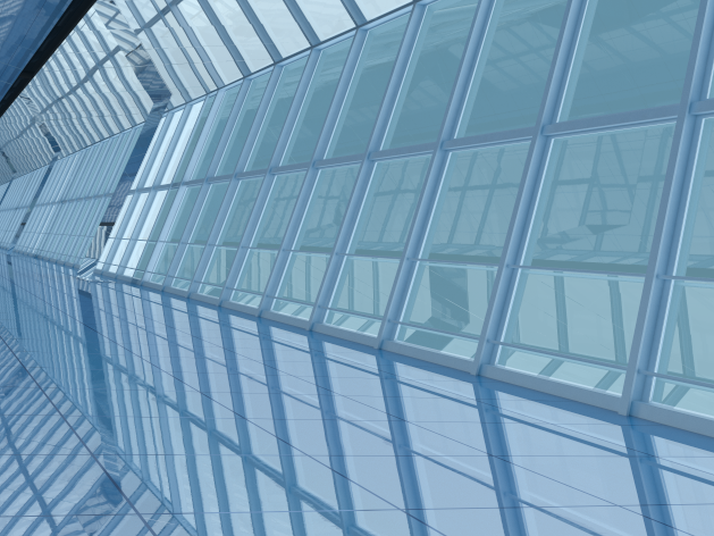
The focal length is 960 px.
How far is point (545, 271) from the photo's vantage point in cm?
4134

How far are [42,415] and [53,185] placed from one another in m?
36.4

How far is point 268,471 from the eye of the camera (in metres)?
4.61

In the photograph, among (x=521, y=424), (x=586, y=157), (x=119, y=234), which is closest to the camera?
(x=521, y=424)

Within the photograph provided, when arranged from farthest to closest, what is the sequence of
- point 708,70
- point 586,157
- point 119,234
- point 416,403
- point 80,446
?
1. point 586,157
2. point 119,234
3. point 708,70
4. point 416,403
5. point 80,446

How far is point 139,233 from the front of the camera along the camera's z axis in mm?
22458

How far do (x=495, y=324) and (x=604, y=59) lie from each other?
38.3 m

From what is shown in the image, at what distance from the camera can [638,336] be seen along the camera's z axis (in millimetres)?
7516

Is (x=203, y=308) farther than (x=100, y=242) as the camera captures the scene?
No

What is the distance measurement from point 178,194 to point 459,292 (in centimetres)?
1749

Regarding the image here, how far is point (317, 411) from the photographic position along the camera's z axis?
640 centimetres

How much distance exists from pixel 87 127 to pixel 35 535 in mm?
27905

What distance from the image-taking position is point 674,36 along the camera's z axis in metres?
47.2

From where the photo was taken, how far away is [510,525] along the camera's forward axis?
13.4ft

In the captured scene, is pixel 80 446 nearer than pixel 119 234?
Yes

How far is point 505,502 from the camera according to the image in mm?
4447

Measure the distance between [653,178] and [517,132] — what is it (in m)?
37.8

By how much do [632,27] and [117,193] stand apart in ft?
102

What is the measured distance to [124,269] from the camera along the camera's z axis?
22379mm

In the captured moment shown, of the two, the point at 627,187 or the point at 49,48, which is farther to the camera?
the point at 627,187

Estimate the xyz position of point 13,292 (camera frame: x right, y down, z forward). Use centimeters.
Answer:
(-536, 37, 1572)

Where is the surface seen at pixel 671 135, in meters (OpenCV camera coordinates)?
(14.88, -6.10, 46.58)

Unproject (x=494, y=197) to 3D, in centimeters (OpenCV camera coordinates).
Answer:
(545, -276, 3950)
